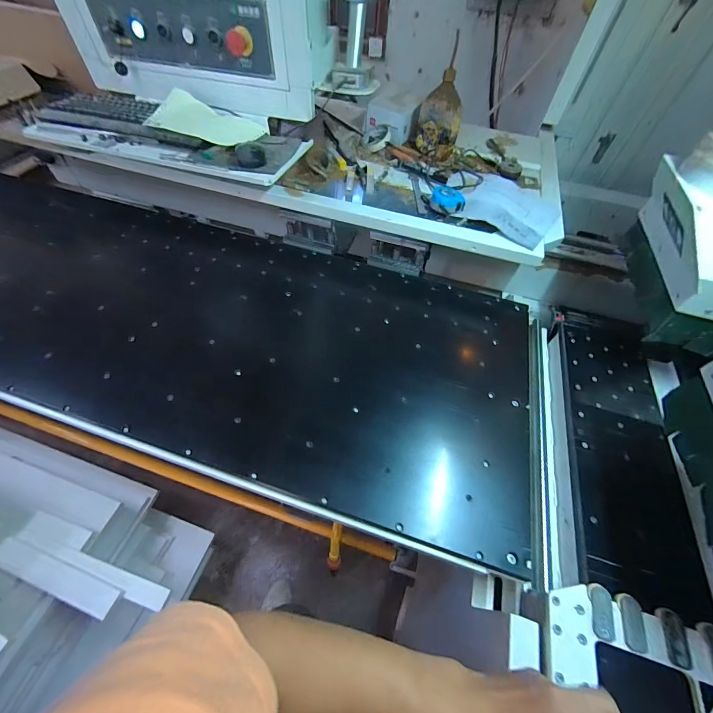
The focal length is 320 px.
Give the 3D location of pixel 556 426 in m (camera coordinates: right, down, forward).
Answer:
(0.429, 0.150, 0.681)

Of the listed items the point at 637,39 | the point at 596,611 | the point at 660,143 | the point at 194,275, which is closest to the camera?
the point at 596,611

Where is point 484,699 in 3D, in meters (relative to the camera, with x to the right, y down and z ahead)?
(0.113, 0.304, 0.281)

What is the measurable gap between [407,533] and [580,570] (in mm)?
263

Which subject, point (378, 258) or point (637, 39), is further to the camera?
point (637, 39)

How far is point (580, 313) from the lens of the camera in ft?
2.633

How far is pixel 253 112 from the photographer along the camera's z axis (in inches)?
30.34

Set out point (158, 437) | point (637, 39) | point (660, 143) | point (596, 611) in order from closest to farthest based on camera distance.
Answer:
point (596, 611) → point (158, 437) → point (637, 39) → point (660, 143)

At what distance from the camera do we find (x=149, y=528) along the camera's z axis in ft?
3.264

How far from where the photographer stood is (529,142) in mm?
1035

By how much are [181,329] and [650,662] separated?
93.8cm

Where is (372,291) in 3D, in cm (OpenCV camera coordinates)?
(3.9, -16.3, 80.5)

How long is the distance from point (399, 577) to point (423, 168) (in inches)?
52.89

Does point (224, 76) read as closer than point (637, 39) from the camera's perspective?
Yes

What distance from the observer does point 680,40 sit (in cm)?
107.4

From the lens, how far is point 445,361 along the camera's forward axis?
2.296ft

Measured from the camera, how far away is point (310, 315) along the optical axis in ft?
2.447

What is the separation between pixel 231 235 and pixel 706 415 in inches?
41.29

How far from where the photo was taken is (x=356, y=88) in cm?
72.8

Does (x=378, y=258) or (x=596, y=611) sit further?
(x=378, y=258)

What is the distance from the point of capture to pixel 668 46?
42.94 inches

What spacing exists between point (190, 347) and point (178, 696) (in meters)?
0.600

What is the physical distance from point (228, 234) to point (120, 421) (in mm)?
576
